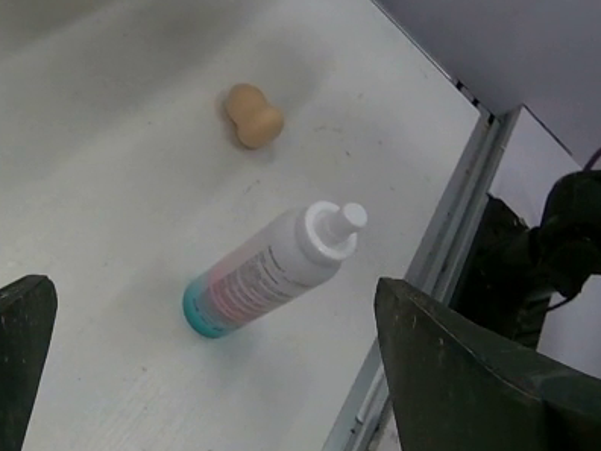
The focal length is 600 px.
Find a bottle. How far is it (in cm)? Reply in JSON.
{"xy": [266, 272], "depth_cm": 32.6}
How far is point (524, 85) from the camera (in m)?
0.744
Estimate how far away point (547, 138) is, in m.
0.763
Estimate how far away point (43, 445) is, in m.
0.327
